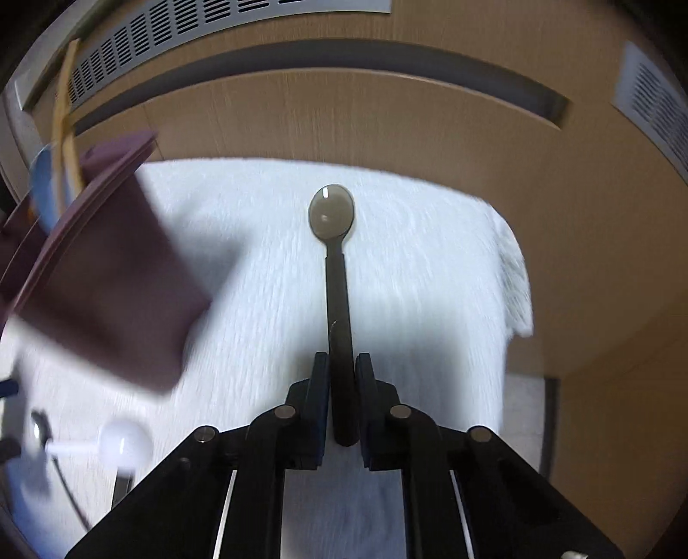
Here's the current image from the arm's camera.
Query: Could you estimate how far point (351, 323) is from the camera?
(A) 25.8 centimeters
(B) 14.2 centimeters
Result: B
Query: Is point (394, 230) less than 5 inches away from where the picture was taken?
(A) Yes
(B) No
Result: B
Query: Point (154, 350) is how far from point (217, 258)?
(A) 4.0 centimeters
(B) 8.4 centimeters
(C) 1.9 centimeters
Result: B
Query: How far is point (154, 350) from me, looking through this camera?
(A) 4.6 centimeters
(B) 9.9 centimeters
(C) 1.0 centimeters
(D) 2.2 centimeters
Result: B
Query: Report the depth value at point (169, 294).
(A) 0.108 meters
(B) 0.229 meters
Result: A
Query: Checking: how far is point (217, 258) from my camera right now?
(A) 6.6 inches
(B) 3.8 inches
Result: A
